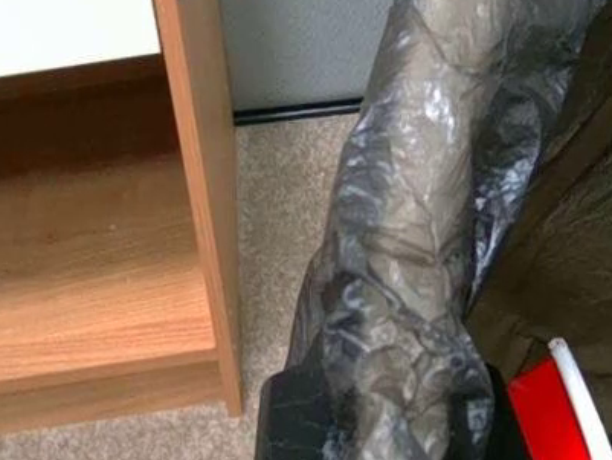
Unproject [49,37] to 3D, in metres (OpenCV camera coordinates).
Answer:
(-0.148, -0.083, 0.435)

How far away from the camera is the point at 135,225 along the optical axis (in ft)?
2.204

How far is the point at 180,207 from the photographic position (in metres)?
0.682

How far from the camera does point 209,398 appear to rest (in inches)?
24.99

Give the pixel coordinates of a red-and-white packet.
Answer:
[559,445]

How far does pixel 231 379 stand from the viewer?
603 millimetres

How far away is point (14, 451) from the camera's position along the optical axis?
622mm

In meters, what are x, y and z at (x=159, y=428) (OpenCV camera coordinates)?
(-0.124, 0.127, 0.625)

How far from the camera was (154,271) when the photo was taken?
25.14 inches

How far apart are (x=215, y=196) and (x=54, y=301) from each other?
0.564 feet

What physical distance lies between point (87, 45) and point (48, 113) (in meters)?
0.360

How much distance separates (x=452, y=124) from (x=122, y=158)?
0.632m

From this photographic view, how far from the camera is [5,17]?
0.425 meters

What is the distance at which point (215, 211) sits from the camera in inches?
21.58
